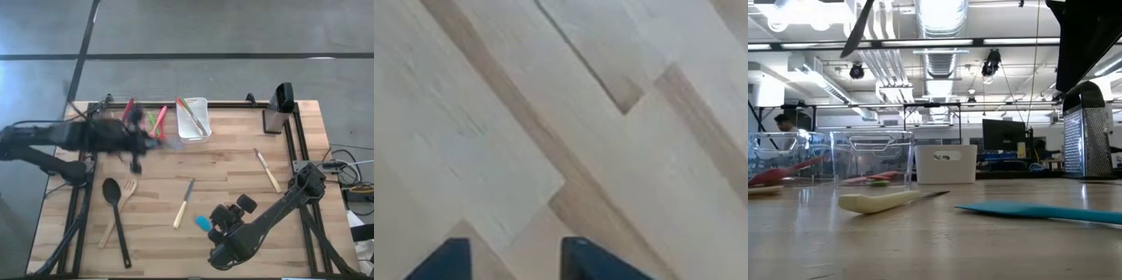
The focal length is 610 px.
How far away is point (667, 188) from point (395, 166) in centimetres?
12.4

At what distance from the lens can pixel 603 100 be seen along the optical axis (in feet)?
0.88

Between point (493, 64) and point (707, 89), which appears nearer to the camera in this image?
point (493, 64)

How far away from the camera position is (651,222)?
26.7 cm

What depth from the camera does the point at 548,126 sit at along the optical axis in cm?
24.9

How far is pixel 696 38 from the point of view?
0.31m

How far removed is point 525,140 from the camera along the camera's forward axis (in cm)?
24.2

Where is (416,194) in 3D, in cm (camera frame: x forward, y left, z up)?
(21.1, 5.1, -1.9)

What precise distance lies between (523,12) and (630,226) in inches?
3.91

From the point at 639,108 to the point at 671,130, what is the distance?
0.77 inches

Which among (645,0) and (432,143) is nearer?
(432,143)

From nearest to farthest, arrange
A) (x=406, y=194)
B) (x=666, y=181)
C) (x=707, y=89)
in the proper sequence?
(x=406, y=194) → (x=666, y=181) → (x=707, y=89)

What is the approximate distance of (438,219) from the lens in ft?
0.70

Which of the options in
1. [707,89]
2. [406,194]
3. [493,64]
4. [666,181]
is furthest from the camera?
[707,89]

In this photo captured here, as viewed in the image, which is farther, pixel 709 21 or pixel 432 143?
pixel 709 21

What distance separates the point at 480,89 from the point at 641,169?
81 millimetres

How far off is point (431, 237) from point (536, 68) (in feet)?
0.27

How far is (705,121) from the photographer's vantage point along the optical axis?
0.30 m

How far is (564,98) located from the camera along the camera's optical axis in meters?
0.26

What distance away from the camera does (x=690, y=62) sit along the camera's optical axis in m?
0.30

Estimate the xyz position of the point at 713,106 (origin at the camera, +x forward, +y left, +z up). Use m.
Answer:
(0.304, -0.070, 0.016)

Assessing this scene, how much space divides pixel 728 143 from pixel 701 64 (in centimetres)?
4.0

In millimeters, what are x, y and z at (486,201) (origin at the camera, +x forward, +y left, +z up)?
(226, 28, -23)
